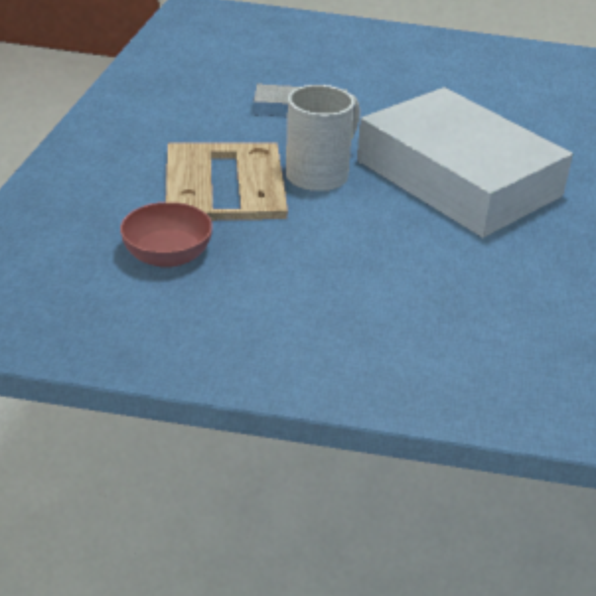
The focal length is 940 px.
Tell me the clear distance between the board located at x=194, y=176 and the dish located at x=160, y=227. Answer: 1 centimeter
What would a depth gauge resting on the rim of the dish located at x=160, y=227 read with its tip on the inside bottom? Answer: 3 centimeters
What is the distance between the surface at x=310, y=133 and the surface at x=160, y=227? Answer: 20 centimeters
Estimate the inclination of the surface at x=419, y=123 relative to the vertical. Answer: 90 degrees
